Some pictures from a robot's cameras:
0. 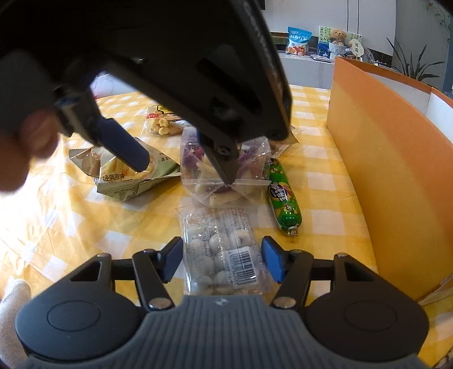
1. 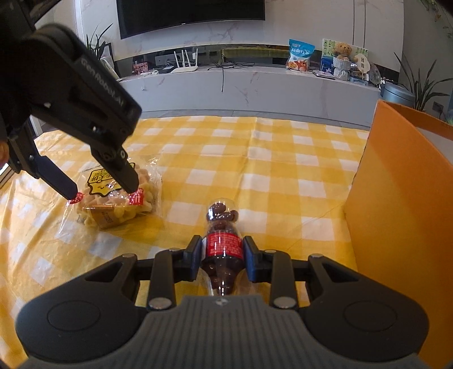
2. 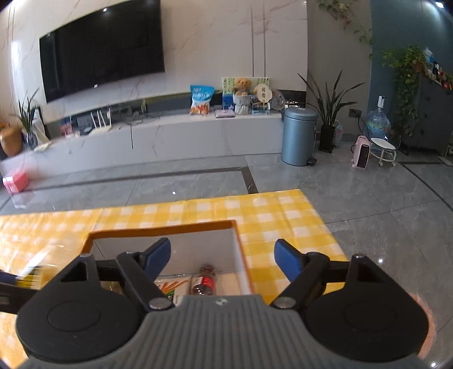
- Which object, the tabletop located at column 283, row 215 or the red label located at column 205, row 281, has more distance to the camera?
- the tabletop
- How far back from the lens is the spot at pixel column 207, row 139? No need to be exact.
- 154 centimeters
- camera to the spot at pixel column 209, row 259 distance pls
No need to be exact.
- 30 centimeters
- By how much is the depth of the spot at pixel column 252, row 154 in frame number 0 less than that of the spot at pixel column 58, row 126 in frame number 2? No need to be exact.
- 142 centimeters
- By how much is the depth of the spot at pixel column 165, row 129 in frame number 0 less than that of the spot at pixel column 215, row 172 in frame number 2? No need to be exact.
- 113 centimeters
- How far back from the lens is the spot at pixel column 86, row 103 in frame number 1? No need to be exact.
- 8 centimeters
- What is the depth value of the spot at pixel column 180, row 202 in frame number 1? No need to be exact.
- 20 centimeters
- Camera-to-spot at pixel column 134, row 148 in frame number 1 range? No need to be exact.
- 29 centimeters
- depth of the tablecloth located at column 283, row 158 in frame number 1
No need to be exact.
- 25 centimeters
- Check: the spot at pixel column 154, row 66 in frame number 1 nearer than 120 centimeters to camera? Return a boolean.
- false
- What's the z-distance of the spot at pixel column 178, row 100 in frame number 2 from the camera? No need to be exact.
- 160 centimeters
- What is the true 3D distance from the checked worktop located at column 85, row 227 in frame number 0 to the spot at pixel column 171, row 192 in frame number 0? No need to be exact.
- 10 centimeters
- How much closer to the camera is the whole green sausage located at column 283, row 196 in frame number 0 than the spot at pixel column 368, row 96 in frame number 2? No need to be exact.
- 145 centimeters
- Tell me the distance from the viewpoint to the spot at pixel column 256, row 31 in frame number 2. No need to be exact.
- 132 centimeters
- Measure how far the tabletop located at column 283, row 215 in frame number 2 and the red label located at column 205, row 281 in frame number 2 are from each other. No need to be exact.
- 22 centimeters
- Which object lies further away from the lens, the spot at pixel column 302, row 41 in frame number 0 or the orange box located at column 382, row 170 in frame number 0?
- the spot at pixel column 302, row 41 in frame number 0
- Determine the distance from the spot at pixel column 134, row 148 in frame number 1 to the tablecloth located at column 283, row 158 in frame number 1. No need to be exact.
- 21 centimeters
